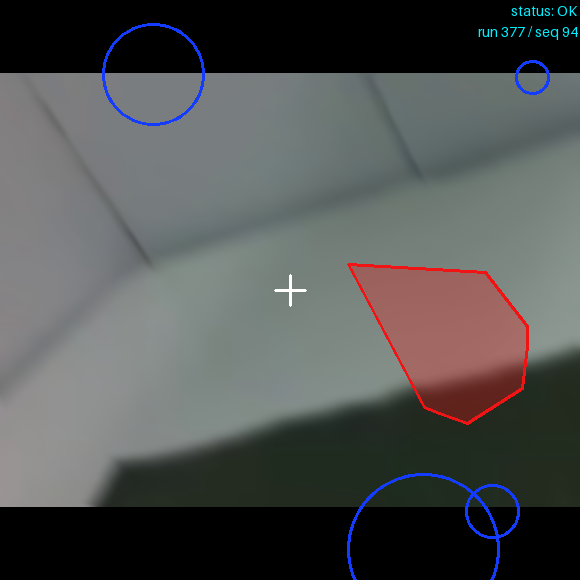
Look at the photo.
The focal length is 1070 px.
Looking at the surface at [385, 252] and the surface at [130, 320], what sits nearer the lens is the surface at [385, 252].
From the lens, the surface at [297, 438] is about 665 millimetres away.
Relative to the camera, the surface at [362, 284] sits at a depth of 844 millimetres.
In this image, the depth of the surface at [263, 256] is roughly 1040 millimetres.
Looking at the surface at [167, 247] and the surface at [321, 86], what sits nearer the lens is the surface at [321, 86].
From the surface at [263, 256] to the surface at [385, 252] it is 194 millimetres.
